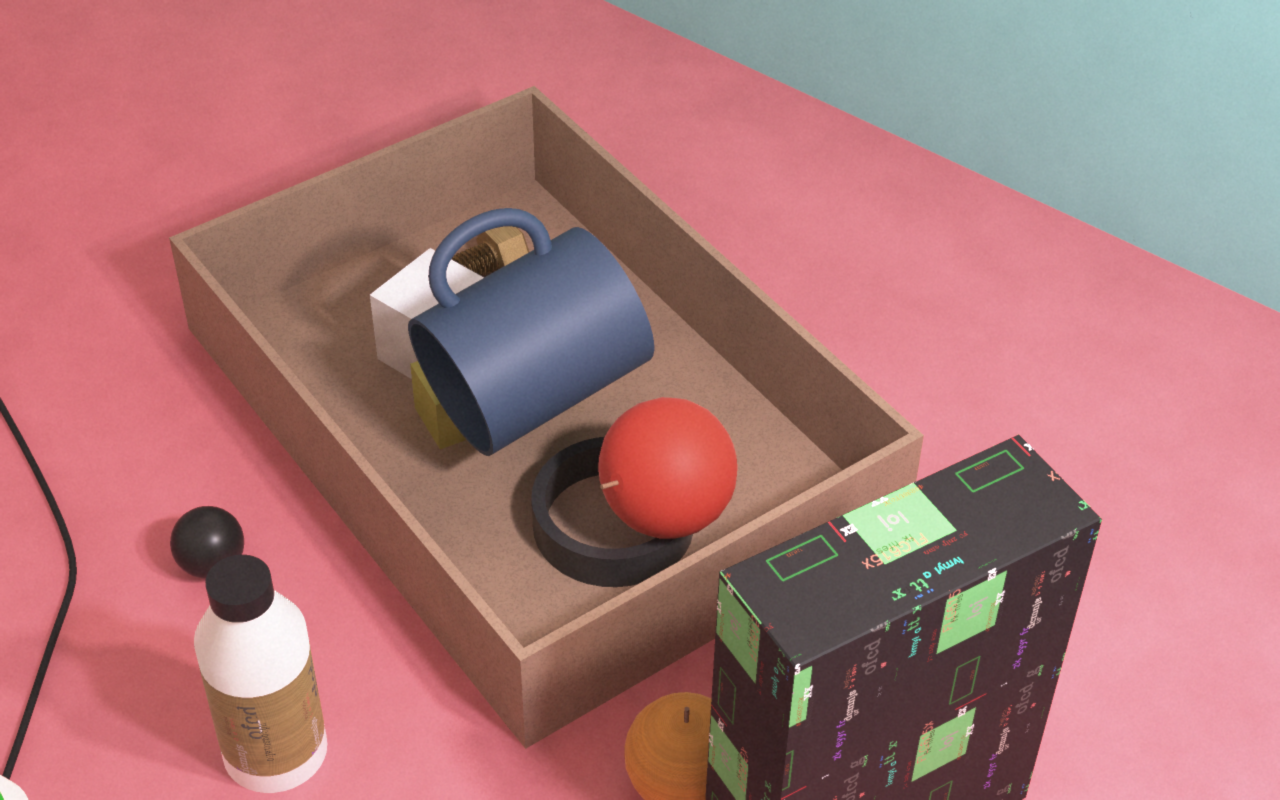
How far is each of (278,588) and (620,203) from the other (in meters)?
0.330

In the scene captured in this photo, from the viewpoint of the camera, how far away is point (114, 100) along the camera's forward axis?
4.513 ft

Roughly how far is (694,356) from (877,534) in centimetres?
39.2

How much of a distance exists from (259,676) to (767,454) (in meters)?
0.354

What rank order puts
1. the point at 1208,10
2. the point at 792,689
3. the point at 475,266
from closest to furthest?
1. the point at 792,689
2. the point at 1208,10
3. the point at 475,266

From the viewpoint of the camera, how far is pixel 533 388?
3.445 feet

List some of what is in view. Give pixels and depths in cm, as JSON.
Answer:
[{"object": "mug", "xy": [527, 331], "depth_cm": 104.6}]

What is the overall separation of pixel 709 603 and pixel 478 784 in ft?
0.498

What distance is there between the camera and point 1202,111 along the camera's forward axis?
1.184 metres

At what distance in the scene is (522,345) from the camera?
1.044 meters

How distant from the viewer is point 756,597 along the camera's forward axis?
0.797 m

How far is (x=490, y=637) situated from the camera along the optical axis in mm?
972

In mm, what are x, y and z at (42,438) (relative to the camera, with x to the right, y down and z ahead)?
(-351, 23, 1150)

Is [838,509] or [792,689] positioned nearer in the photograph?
[792,689]

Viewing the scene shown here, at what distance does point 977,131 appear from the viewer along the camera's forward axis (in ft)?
4.289

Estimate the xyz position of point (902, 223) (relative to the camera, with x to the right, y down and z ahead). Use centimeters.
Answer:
(17.3, -11.7, 129.1)

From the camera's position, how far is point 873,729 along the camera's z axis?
844 mm

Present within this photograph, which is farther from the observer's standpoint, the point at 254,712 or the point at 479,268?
the point at 479,268
